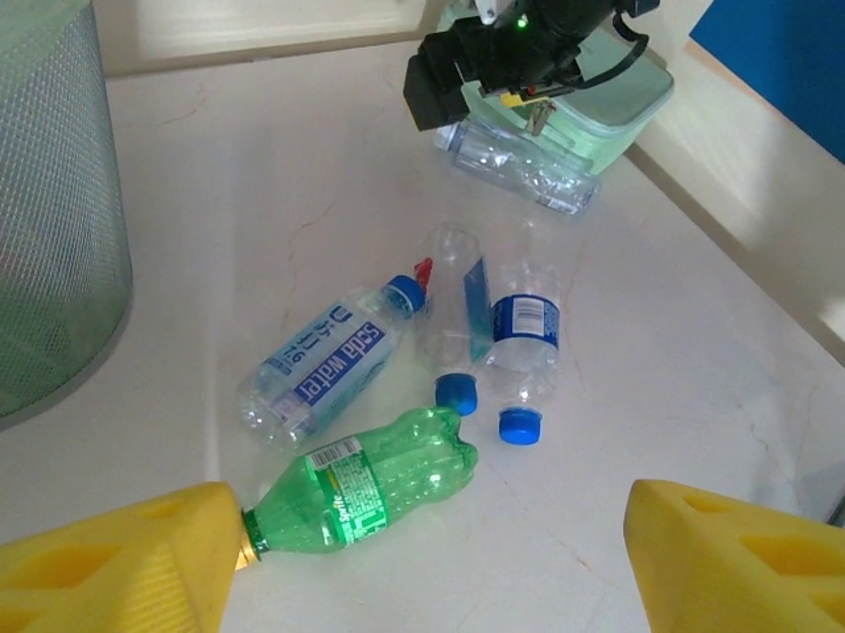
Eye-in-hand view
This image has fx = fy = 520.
Question: Is the straight-line distance from the robot's fingertips to the green Sprite bottle at (350, 488) more than 40 cm?
A. No B. Yes
Answer: A

Question: The green Sprite bottle at (350, 488) is the goal: which vertical direction on screen gets the labelled bottle at (306, 383) there?
A. down B. up
Answer: A

Question: Quick check: if the gripper pushes 14 cm straight ahead, do the fingertips go beyond the labelled bottle at (306, 383)?
A. No B. Yes
Answer: A

Question: Which sideways direction should the gripper take to stay clear of the labelled bottle at (306, 383)?
A. left B. right
Answer: B

